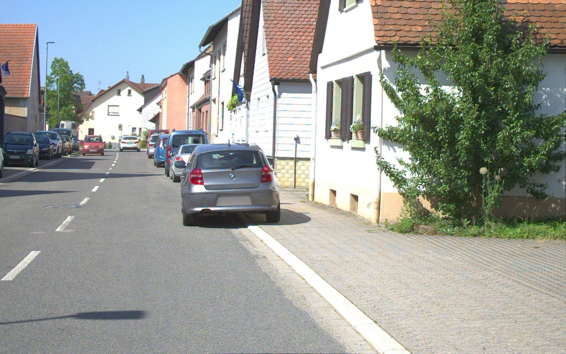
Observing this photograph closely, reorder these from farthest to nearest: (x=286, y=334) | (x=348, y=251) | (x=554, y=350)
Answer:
(x=348, y=251), (x=286, y=334), (x=554, y=350)

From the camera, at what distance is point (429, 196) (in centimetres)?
1752

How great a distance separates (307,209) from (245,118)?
82.4ft

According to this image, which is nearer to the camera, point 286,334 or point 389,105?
point 286,334

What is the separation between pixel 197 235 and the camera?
1542 centimetres

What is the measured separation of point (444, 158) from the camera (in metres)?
16.8

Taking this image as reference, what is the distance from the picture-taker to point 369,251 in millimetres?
13186

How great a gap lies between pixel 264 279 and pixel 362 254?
2519mm

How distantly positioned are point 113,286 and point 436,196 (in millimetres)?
8522

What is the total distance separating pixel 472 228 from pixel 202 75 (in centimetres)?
6429

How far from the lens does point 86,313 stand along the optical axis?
8657 millimetres

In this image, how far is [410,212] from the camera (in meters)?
17.3

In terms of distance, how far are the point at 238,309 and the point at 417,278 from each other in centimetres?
258

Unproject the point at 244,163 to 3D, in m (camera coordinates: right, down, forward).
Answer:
(-0.63, -0.16, 17.20)

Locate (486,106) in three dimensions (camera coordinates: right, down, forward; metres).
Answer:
(3.26, -1.05, 16.05)

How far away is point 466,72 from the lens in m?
16.0

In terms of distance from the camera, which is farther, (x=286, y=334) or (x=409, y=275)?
(x=409, y=275)

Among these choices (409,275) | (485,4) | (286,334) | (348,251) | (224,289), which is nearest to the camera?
(286,334)

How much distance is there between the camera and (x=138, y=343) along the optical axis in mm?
7253

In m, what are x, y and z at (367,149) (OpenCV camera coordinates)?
(1.68, -0.47, 19.75)

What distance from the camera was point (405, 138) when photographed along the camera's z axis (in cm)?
1762

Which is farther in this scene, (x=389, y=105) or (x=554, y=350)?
(x=389, y=105)

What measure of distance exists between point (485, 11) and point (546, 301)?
8254mm
